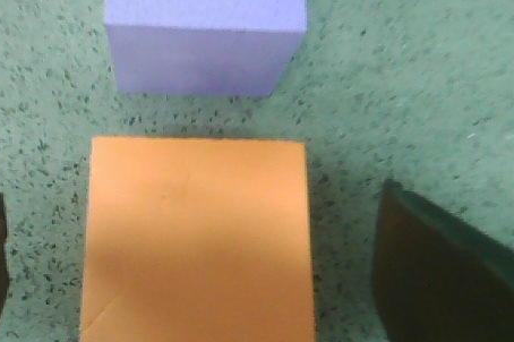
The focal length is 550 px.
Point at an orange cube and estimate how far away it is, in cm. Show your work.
Location: (199, 289)
Opposite edges: (85, 259), (310, 262)
Apparent span = sqrt((310 - 85)^2 + (262 - 259)^2) = 225 px
True span ≈ 5.9 cm
Depth = focal length * true span / apparent span = 550 * 5.9 / 225 = 14.4 cm
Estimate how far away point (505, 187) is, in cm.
21.5
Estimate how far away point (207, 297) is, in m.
0.142
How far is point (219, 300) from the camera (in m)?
0.142
